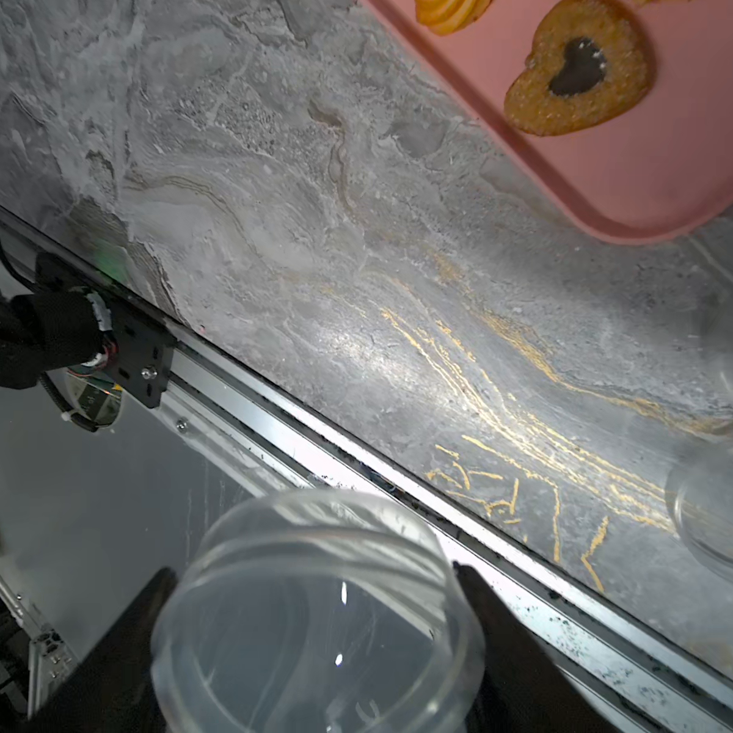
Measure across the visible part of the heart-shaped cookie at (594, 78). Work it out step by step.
Actual size ≈ 4.8 cm
Edge pixels: (532, 49), (640, 99)
Size in pixels = √((640 − 532)² + (99 − 49)²) = 119 px
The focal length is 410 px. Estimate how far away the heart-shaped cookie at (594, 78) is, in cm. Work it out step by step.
Distance = focal length × actual size ÷ size in pixels = 410 × 4.8 ÷ 119 = 16.5 cm
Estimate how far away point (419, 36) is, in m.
0.21
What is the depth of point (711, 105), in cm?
16.2
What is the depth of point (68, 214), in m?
0.40
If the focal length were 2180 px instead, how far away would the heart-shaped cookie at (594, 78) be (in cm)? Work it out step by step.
Distance = focal length × actual size ÷ size in pixels = 2180 × 4.8 ÷ 119 = 87.9 cm
